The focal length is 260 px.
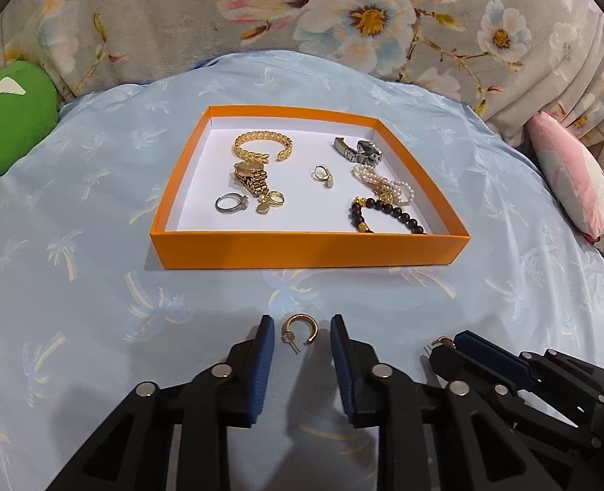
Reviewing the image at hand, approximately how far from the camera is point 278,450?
86 millimetres

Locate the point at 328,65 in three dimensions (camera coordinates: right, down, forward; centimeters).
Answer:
(4.6, -31.2, 36.7)

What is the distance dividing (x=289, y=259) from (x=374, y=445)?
0.110 m

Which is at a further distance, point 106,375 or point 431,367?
point 431,367

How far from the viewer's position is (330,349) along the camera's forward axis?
123mm

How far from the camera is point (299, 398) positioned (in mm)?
105

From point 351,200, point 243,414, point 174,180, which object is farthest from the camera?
point 351,200

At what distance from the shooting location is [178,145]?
0.775 ft

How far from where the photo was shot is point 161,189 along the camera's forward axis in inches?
7.40

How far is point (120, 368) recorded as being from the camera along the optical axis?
3.75 inches

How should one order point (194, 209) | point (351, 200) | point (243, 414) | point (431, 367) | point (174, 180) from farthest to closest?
point (351, 200), point (194, 209), point (174, 180), point (431, 367), point (243, 414)

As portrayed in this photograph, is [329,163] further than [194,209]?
Yes

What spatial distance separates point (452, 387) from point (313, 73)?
1.436 feet

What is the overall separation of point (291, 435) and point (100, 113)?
43.3 centimetres

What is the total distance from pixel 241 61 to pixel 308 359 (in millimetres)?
444

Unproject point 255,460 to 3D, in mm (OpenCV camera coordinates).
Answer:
(-20, 92, 81)

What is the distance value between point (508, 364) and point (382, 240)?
4.09 inches

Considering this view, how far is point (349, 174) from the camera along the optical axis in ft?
0.784

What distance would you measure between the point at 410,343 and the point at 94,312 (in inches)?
7.32

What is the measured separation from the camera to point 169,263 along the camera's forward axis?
13.6cm

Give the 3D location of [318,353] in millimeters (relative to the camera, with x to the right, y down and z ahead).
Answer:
(8, 54, 121)

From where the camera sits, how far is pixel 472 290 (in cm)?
16.4
